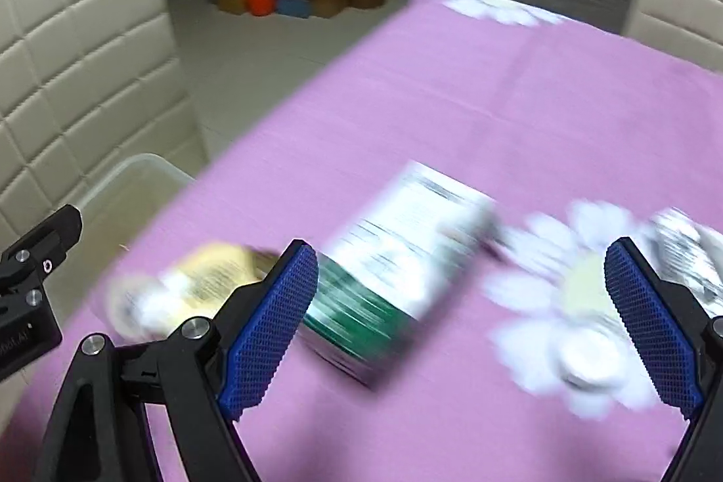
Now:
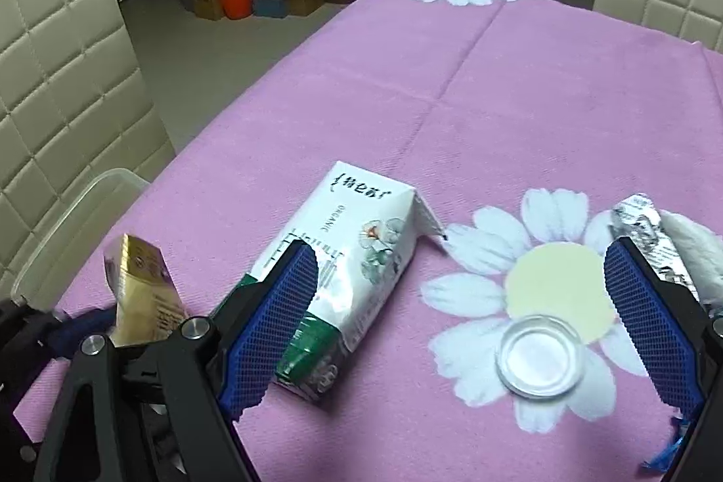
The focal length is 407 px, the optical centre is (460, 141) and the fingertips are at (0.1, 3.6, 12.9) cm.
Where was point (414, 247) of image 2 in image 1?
[476, 246]
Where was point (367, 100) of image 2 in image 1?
[426, 108]
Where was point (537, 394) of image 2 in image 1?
[589, 384]
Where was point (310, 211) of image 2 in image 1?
[385, 207]
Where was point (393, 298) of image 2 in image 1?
[455, 291]
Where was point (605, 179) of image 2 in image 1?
[645, 197]
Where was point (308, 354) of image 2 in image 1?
[384, 338]
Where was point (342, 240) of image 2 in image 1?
[417, 235]
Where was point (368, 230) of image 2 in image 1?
[439, 228]
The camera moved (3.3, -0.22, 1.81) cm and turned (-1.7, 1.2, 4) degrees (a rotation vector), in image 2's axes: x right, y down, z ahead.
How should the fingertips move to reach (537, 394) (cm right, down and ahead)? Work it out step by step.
Same point in image 1: (589, 384)
Lens distortion: too large to triangulate
Estimated depth ≈ 14.5 cm
Right of the camera ≈ 3.3 cm
Down from the camera ≈ 10.7 cm
Offset = (right, down, depth) − fingertips = (3.3, 10.7, 14.5) − (0.1, 3.6, 12.9) = (3.2, 7.1, 1.6) cm
Would closing now pinch that exact spot? no
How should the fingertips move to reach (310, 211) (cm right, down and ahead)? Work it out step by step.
Same point in image 1: (385, 207)
Lens distortion: too large to triangulate
Estimated depth ≈ 16.2 cm
Right of the camera ≈ -6.3 cm
Down from the camera ≈ 3.0 cm
Offset = (right, down, depth) − fingertips = (-6.3, 3.0, 16.2) − (0.1, 3.6, 12.9) = (-6.4, -0.6, 3.3) cm
Would closing now pinch that exact spot? no
